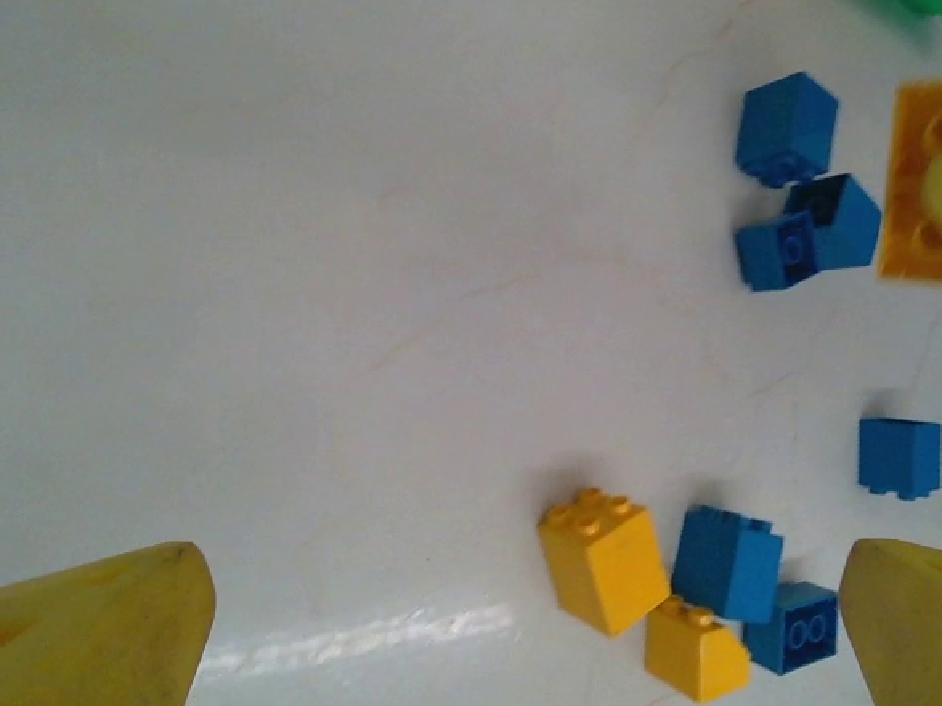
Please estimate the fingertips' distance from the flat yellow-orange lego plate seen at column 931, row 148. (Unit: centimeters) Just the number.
18.5

